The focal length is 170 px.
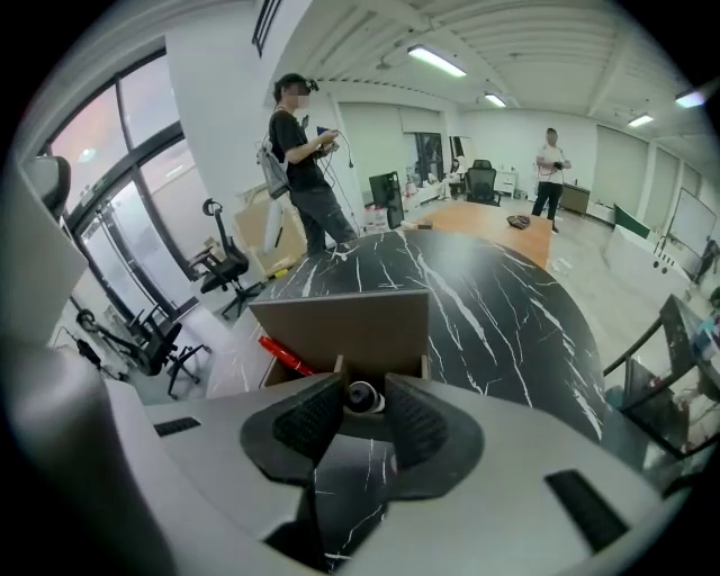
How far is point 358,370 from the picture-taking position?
0.568ft

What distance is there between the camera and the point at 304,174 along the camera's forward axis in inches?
38.99

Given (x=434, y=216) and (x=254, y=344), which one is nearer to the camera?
(x=254, y=344)

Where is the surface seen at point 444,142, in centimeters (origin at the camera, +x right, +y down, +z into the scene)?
(236.7, -420.6, 369.4)

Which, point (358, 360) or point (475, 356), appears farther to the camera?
point (475, 356)

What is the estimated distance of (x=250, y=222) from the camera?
2158 mm

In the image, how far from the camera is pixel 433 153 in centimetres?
383.1

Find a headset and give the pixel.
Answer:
(313, 84)

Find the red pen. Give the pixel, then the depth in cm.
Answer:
[285, 358], 17.5 cm

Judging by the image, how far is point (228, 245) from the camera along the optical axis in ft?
5.047

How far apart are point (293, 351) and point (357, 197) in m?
3.611

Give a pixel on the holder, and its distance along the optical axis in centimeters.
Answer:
[338,323], 14.2 centimeters

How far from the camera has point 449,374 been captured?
214mm

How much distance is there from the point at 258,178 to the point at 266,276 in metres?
1.560

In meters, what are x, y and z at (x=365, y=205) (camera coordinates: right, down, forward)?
(0.057, -1.794, 3.437)

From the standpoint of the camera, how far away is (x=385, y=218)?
313.3 centimetres

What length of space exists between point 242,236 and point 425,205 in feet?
13.655

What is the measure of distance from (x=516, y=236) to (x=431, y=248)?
3.217 feet

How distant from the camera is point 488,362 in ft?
0.677
